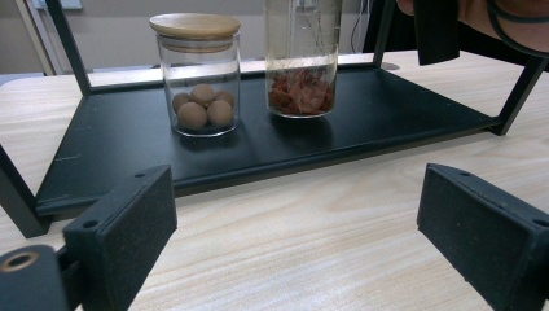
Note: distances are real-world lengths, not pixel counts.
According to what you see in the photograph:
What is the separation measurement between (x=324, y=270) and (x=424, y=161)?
5.67 inches

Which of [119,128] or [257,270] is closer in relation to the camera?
[257,270]

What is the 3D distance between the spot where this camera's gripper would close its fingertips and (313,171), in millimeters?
106

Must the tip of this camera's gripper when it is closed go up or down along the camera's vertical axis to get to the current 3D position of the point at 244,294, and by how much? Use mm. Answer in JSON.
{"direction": "down", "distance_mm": 59}

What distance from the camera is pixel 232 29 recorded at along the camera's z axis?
0.205m

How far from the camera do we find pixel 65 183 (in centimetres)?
18.2

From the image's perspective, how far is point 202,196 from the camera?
191 mm

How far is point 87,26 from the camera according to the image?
1324mm

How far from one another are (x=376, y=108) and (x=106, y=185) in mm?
259

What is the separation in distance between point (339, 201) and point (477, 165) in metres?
0.133

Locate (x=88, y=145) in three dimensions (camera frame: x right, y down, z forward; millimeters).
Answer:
(-146, -8, 220)

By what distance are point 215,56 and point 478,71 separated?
1.517 ft

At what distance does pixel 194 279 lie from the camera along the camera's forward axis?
0.140 meters

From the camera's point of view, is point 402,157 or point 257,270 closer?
point 257,270

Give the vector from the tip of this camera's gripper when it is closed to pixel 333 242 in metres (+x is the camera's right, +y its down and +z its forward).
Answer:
(0.025, 0.043, 0.048)

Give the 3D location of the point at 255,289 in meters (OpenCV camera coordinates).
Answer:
(-0.009, 0.065, 0.137)

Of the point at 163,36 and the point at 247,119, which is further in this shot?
the point at 247,119

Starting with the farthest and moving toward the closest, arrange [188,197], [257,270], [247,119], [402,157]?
[247,119], [402,157], [188,197], [257,270]

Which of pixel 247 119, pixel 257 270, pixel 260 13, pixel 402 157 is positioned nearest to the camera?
pixel 257 270

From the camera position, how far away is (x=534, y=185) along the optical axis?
0.212m

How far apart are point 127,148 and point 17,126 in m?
0.139

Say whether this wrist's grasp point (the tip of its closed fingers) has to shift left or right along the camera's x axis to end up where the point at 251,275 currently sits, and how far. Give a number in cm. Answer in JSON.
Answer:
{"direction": "left", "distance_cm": 2.1}

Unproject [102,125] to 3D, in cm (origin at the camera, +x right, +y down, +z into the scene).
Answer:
(-15.3, -2.7, 24.9)

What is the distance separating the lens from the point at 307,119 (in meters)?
0.273

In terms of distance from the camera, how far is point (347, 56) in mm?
527

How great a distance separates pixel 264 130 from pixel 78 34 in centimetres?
152.6

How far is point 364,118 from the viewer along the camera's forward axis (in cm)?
27.9
